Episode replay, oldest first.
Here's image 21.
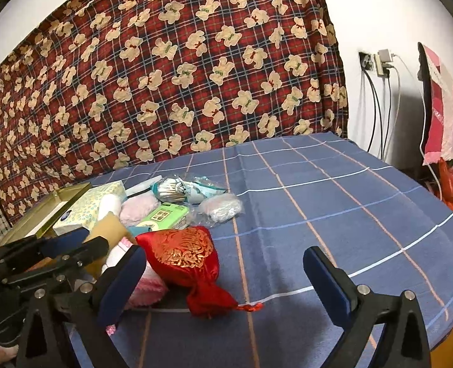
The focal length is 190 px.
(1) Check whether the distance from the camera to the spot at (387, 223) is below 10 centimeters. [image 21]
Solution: Nope.
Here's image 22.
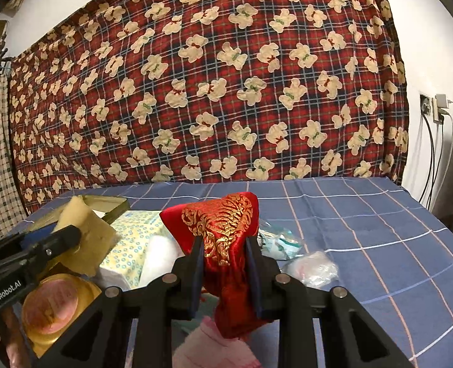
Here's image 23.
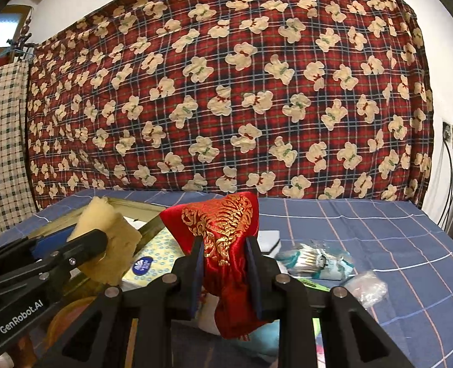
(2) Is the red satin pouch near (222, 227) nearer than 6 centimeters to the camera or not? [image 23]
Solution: Nope.
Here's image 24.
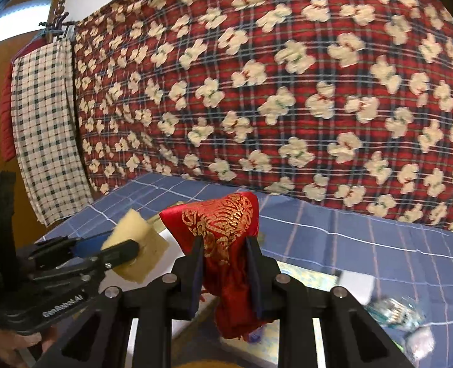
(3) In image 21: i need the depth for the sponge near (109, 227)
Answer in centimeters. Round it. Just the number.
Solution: 16
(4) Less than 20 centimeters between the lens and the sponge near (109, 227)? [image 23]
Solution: Yep.
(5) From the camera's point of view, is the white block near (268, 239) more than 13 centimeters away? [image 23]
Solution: Yep.
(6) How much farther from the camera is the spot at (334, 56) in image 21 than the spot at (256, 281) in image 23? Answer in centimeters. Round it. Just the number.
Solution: 34
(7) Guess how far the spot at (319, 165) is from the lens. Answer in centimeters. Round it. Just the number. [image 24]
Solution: 39
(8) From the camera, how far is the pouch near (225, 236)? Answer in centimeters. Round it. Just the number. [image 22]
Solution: 11
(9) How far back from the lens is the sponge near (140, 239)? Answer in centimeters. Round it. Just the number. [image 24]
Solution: 17
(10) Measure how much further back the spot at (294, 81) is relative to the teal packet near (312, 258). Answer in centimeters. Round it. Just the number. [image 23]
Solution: 20
